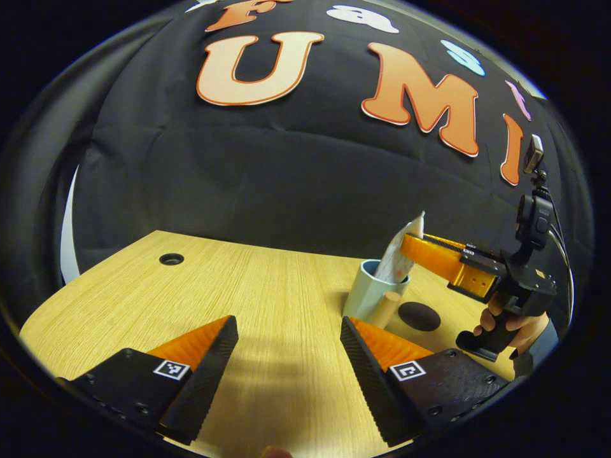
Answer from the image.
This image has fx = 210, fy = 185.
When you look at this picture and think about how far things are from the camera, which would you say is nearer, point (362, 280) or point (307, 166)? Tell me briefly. That's point (362, 280).
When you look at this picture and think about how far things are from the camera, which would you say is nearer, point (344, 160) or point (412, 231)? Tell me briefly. That's point (412, 231).
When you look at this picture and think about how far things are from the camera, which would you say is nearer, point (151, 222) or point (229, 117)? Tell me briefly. That's point (229, 117).
